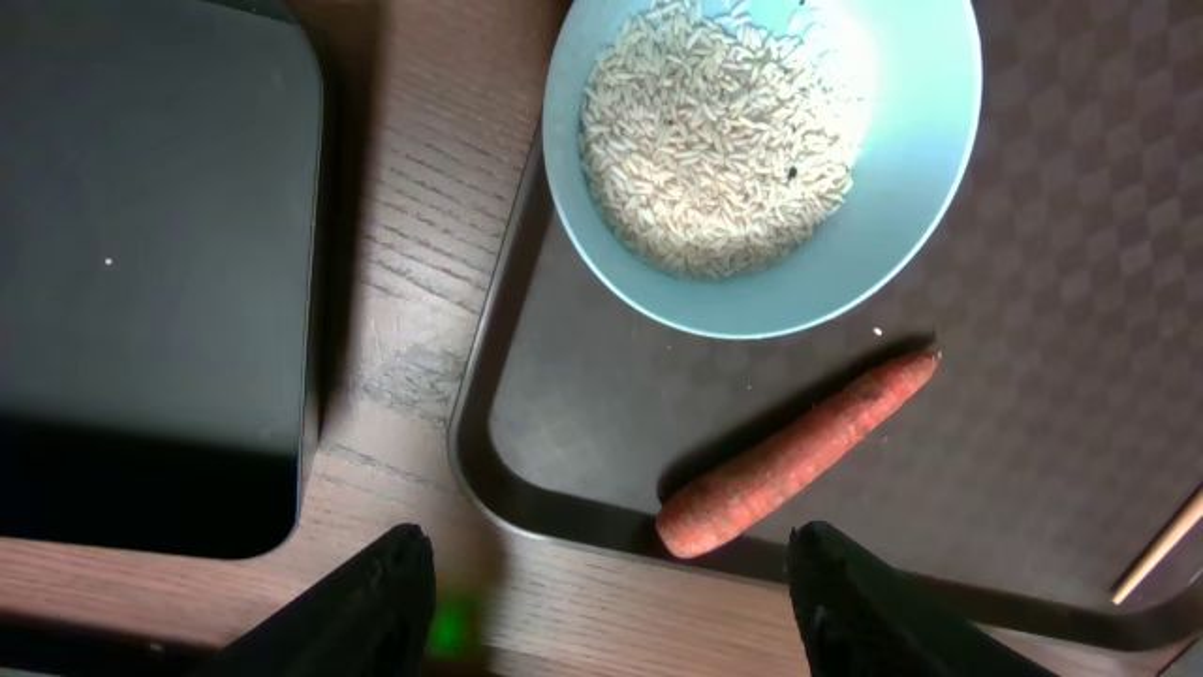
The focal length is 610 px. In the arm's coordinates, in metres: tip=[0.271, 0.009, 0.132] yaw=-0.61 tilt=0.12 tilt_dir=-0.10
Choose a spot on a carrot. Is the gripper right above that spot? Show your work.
Carrot: at (728, 499)
Spot straight below the gripper: (562, 283)
Offset right in the image ≈ 0.063 m
Offset up in the image ≈ -0.083 m
Image right, in the arm's axes = (cos(yaw), sin(yaw)) = (cos(-0.61), sin(-0.61)) = (0.820, -0.573)
Image up, in the arm's axes = (-sin(yaw), cos(yaw)) = (0.573, 0.820)
Move = offset right × image right + offset up × image up = 0.063 × (0.820, -0.573) + (-0.083) × (0.573, 0.820) = (0.004, -0.104) m
Goal = tip + move = (0.271, 0.009) + (0.004, -0.104) = (0.275, -0.095) m
Distance to move = √(0.004² + (-0.104)²) = 0.104 m
Lined up (within 0.02 m)? 0.104 ≥ 0.02, so no
